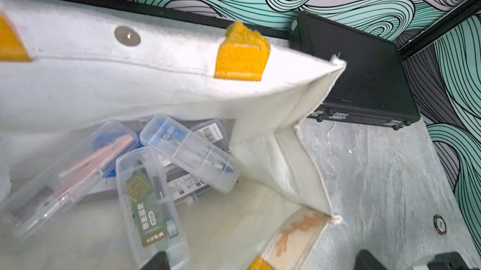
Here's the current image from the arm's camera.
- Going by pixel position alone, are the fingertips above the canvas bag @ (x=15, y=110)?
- No.
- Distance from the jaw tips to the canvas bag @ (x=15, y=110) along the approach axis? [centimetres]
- 7.0 cm.
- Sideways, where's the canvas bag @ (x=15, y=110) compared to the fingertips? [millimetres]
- About 153 mm left.
